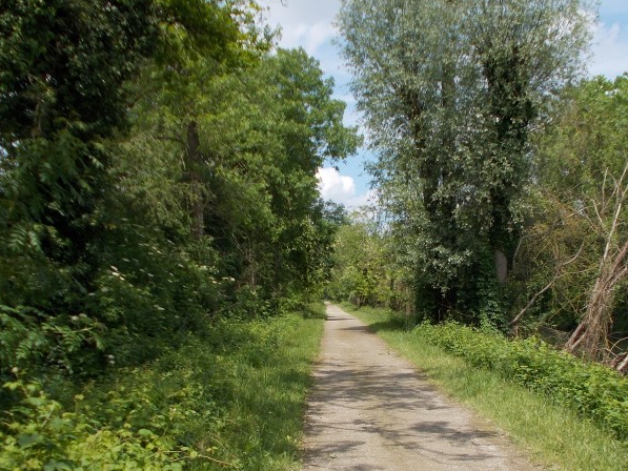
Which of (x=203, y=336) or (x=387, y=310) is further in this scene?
(x=387, y=310)

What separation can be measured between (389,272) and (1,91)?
54.6 feet

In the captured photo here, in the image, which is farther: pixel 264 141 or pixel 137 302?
pixel 264 141

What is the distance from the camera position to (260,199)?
21063 mm

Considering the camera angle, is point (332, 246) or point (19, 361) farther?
point (332, 246)

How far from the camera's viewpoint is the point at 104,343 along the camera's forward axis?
303 inches

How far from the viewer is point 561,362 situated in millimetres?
9433

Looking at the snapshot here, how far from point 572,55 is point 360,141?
11.6 meters

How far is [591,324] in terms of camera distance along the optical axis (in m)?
12.4

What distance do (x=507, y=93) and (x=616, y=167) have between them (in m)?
4.31

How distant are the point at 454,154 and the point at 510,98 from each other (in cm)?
232

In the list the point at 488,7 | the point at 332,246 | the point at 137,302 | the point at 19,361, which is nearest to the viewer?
the point at 19,361

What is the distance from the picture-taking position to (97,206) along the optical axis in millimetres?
9731

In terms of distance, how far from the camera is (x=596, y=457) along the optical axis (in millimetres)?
5586

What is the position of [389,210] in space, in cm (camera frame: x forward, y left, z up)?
(2086, -279, 85)

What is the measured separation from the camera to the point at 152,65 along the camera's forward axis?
39.8ft

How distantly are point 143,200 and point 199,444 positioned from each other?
8.74 m

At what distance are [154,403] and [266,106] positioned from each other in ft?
64.4

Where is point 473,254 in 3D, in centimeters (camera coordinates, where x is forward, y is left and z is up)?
(1868, -533, -66)

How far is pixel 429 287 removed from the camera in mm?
21922

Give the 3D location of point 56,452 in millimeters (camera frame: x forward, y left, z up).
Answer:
(4078, 1833, -1558)

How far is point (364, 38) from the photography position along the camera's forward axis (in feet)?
67.9

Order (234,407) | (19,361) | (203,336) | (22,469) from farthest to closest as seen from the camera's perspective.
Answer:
(203,336) > (234,407) > (19,361) > (22,469)
